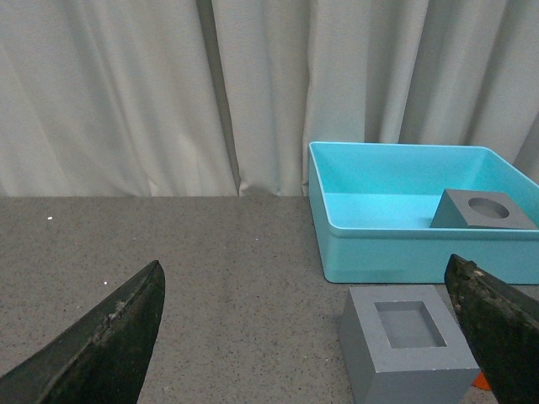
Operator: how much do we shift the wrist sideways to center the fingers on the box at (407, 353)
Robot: Right by 107 mm.
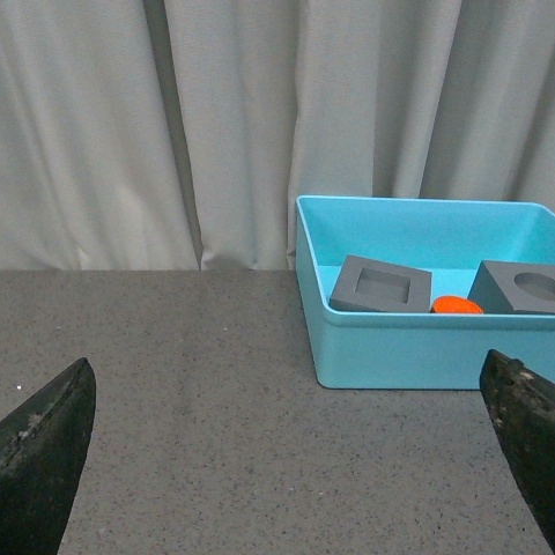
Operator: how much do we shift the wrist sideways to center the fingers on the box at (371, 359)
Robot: Right by 112 mm.
